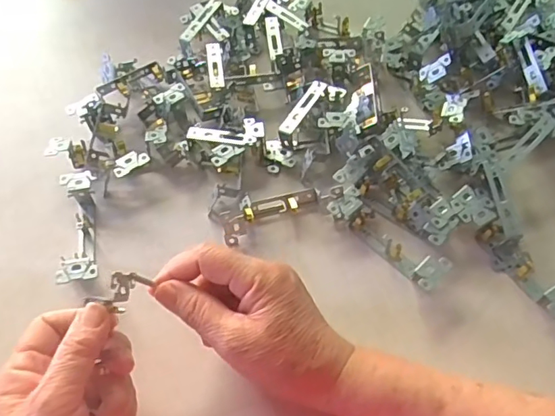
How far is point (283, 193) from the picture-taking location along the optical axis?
0.463 meters

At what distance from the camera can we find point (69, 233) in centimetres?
45.1

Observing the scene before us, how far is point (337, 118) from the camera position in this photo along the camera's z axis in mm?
480

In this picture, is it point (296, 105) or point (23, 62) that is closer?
point (296, 105)

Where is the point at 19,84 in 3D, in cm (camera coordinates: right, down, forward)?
(-27.8, -13.4, 55.9)

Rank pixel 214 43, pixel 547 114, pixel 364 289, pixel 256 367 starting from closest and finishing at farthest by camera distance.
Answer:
pixel 256 367, pixel 364 289, pixel 547 114, pixel 214 43

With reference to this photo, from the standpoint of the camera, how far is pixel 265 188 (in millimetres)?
470

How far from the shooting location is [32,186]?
1.578 feet

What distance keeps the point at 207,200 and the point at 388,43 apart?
0.834 feet

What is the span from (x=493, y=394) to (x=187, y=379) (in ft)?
0.687

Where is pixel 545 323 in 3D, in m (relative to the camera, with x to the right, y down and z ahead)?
(0.206, 0.089, 0.396)

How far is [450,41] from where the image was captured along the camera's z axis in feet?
1.696

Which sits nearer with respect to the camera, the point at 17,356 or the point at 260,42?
the point at 17,356

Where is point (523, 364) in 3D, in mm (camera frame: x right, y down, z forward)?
(181, 115, 379)

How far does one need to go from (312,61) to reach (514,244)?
0.268m

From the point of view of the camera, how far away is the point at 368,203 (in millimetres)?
452

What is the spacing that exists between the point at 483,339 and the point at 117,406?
265 millimetres

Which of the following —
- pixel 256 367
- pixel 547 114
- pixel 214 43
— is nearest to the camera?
pixel 256 367

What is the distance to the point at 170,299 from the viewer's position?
342 mm

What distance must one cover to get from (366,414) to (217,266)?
130 millimetres

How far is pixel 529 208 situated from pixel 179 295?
0.311m

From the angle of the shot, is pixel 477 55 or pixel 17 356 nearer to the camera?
pixel 17 356

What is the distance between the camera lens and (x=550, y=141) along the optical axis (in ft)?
1.610
